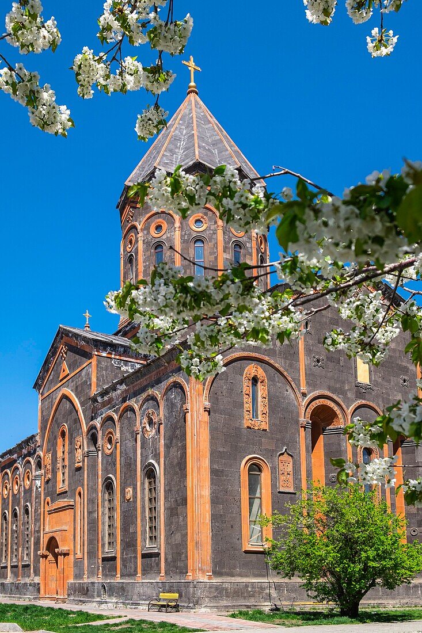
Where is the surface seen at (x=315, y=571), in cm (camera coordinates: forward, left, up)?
(1808, -248, -608)

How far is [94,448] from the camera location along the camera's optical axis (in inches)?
1097

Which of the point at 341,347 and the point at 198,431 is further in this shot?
the point at 198,431

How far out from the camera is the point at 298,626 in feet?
53.5

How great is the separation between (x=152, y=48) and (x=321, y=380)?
57.1ft

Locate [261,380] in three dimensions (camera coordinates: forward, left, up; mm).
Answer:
(22703, -1498, -1920)

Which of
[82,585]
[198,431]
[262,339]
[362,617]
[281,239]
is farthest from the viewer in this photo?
[82,585]

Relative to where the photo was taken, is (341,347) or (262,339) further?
(341,347)

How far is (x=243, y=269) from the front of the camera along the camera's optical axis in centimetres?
686

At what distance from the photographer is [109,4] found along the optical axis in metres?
8.14

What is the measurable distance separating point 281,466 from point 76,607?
8.96m

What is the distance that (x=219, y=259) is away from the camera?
90.4ft

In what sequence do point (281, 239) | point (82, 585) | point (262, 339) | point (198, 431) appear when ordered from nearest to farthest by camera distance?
1. point (281, 239)
2. point (262, 339)
3. point (198, 431)
4. point (82, 585)

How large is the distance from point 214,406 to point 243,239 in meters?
8.91

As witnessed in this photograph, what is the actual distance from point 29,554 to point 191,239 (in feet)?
56.8

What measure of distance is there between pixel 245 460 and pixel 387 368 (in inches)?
282

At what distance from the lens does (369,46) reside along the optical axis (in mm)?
9711

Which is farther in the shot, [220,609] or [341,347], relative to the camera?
[220,609]

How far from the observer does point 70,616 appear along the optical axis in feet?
66.1

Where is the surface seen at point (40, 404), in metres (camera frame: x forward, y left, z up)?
(34.53, 7.78, -4.02)

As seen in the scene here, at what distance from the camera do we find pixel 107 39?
327 inches

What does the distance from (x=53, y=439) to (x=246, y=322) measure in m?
26.1

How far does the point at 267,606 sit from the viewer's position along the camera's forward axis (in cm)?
2058
